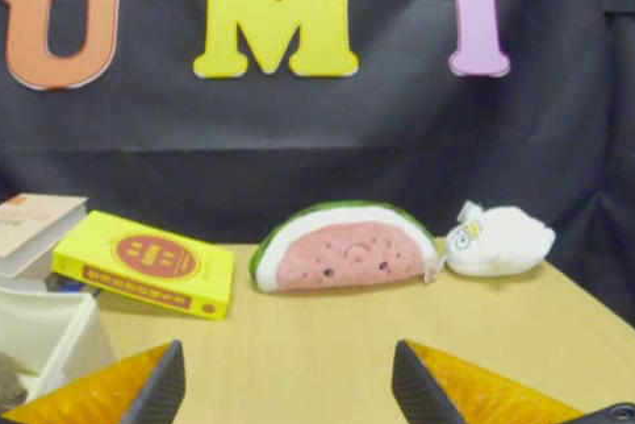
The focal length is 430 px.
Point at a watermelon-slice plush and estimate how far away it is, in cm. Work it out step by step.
Pixel: (345, 249)
Edge pixels: (260, 253), (431, 239)
Size in pixels = √((431 - 260)² + (253 - 239)²) = 172 px
Physical size ≈ 27.1 cm
Depth = focal length · physical size / size in pixels = 430 · 27.1 / 172 = 67.8 cm
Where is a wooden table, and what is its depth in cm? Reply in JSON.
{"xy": [289, 420], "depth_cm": 36.1}
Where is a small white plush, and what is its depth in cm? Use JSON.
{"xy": [496, 241], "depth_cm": 64.1}
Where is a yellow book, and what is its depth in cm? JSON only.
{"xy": [146, 264], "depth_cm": 57.7}
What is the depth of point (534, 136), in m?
0.95
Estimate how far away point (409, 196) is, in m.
0.98
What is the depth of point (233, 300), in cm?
61.1
